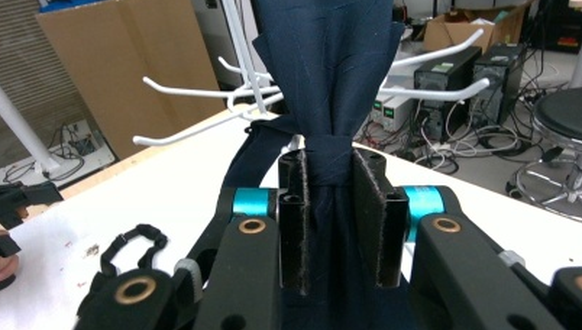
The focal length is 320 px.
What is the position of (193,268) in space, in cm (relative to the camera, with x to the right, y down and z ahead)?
(-2.0, 2.2, 6.6)

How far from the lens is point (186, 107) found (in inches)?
80.89

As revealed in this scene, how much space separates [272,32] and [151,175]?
1.692 feet

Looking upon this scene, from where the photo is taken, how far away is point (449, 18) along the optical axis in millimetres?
2340

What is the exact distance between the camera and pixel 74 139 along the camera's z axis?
210.2 centimetres

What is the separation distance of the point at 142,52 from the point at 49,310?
1.74m

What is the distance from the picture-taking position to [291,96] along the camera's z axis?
0.365ft

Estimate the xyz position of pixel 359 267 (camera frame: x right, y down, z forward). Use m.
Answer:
(0.021, 0.032, 0.097)

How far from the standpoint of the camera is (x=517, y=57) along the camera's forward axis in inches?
55.43

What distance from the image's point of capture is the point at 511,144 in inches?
56.33

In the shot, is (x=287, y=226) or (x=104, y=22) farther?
(x=104, y=22)

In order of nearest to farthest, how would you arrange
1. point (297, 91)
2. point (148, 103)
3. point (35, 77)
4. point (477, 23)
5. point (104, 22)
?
1. point (297, 91)
2. point (104, 22)
3. point (148, 103)
4. point (477, 23)
5. point (35, 77)

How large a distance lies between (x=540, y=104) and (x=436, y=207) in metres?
1.08

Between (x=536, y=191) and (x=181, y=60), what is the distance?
1900mm

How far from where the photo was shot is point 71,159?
2.12 m

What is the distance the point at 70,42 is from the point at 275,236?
1.98 m

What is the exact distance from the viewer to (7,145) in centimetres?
220.5

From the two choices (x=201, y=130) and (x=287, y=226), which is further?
(x=201, y=130)

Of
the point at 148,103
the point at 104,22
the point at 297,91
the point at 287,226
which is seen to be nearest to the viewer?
the point at 287,226

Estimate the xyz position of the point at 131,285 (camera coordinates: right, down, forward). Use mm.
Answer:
(-28, 21, 55)

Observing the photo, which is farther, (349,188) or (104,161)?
(104,161)

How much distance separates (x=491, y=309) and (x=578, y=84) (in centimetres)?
176.6

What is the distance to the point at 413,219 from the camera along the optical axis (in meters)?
0.08
